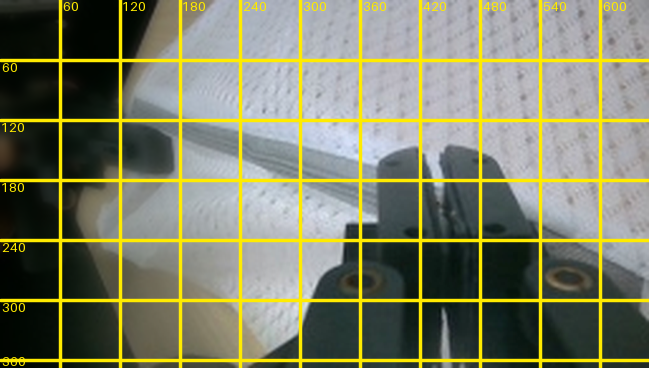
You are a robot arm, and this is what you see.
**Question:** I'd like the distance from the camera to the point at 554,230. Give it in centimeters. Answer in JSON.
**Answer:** {"value_cm": 11.3}

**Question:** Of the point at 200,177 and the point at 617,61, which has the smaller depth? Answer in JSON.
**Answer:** {"value": "point at 617,61"}

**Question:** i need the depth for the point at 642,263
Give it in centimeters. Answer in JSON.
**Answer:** {"value_cm": 9.7}

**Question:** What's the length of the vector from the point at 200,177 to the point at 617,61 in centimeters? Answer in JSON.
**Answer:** {"value_cm": 17.3}

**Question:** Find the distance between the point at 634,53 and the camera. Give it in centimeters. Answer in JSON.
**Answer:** {"value_cm": 13.7}

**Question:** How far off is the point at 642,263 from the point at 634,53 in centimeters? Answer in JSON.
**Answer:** {"value_cm": 6.8}

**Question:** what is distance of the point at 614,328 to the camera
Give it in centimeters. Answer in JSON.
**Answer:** {"value_cm": 5.9}

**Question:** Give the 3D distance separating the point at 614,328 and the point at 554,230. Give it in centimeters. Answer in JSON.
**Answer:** {"value_cm": 5.7}

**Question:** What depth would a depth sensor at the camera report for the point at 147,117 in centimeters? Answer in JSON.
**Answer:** {"value_cm": 27.4}

